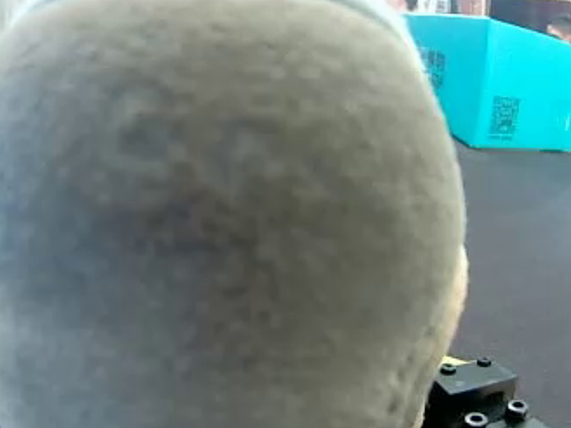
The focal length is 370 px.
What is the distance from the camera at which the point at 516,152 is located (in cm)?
35.7

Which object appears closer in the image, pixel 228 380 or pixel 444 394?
pixel 228 380

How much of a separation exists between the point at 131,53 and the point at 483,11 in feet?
21.565

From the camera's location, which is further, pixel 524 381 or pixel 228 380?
pixel 524 381

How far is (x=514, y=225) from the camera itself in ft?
0.729

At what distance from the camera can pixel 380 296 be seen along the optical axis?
4.4 cm

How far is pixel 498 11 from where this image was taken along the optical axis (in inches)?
174.48

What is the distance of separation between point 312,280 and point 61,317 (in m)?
0.030

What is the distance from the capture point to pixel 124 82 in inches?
1.37

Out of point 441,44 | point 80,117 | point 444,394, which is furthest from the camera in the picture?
point 441,44

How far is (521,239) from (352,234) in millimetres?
223

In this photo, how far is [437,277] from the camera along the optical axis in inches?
1.87

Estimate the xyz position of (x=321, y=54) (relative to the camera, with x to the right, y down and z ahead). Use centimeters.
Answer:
(0.4, -1.8, 3.8)

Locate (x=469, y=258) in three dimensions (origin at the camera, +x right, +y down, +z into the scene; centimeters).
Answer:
(10.6, 2.5, 19.1)

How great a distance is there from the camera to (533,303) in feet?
0.510

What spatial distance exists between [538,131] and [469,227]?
9.92 inches

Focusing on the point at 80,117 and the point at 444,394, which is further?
the point at 444,394

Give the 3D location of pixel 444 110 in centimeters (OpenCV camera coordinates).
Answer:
(19.5, -12.3, 40.2)

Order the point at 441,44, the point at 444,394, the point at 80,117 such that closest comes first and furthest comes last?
the point at 80,117 → the point at 444,394 → the point at 441,44

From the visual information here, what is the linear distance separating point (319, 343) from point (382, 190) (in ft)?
0.064

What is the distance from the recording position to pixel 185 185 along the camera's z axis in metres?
0.037

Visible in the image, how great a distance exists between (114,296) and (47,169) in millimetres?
16

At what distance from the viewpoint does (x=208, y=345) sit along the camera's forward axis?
0.127 feet
